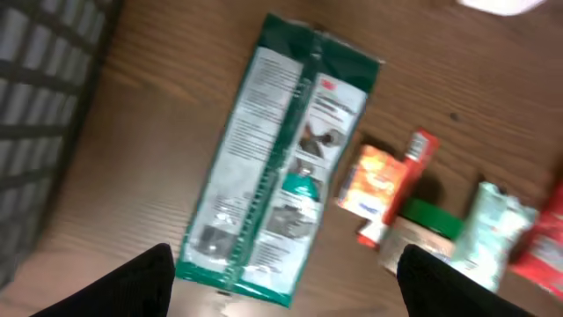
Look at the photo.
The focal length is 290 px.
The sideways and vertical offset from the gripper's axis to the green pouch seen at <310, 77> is three centimetres to the right and two centimetres up.
